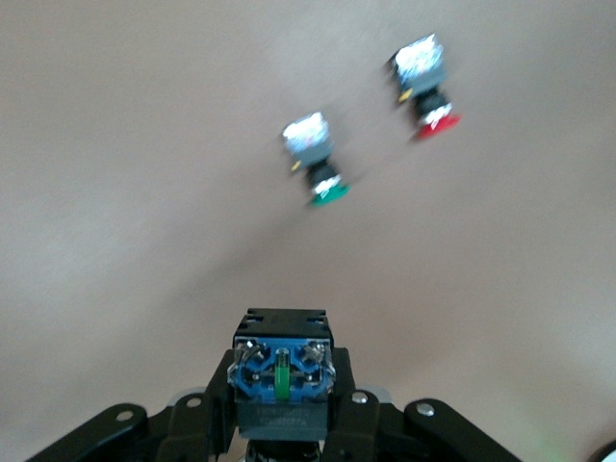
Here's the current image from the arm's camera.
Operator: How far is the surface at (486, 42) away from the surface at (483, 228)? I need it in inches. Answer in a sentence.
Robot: They're about 6.9 in apart.
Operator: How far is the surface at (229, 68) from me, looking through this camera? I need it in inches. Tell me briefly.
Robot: Estimated at 13.1 in.
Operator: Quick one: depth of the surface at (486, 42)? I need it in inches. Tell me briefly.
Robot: Maybe 13.1 in.
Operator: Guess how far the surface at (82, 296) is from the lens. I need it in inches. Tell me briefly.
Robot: Looks like 15.7 in.
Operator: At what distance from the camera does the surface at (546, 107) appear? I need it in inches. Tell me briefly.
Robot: About 13.7 in.
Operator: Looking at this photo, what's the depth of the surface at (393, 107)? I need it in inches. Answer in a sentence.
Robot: The depth is 13.7 in.
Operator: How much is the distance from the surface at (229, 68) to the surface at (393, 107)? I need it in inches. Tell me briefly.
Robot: Best guess: 6.1 in.
